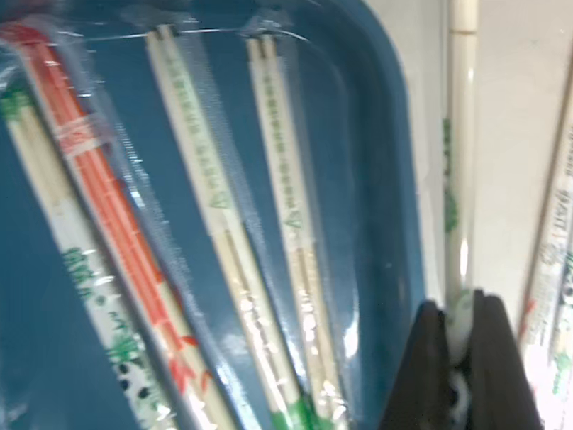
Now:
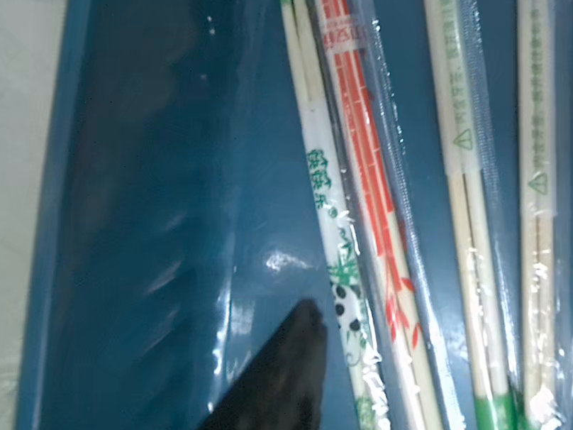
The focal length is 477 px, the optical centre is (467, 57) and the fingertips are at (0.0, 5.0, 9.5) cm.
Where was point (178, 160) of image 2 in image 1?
out of view
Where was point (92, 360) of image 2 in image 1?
out of view
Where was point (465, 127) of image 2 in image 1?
[219, 190]
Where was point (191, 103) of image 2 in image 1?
out of view
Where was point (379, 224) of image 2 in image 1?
[150, 297]
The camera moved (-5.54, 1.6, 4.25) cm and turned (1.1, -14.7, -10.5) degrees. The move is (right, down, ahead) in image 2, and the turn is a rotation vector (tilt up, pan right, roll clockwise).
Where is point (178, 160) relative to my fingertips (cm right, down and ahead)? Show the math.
Same point in image 1: out of view, so can't triangulate
Depth by eye ≈ 15.0 cm
Right of the camera = (x - centre x) * depth / focal length = (178 - 467) * 15.0 / 477 = -9.1 cm
Down from the camera = (y - centre y) * depth / focal length = (160 - 57) * 15.0 / 477 = 3.2 cm
From the fingertips = (right, down, depth) - fingertips = (-9.1, 3.2, 15.0) - (0.0, 5.0, 9.5) = (-9.1, -1.8, 5.5) cm
Between the fingers? no
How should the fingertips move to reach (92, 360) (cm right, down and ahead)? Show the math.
Same point in image 1: out of view, so can't triangulate
Depth by eye ≈ 12.2 cm
Right of the camera ≈ -9.6 cm
Down from the camera ≈ 7.3 cm
From the fingertips = (right, down, depth) - fingertips = (-9.6, 7.3, 12.2) - (0.0, 5.0, 9.5) = (-9.6, 2.3, 2.7) cm
Between the fingers? no
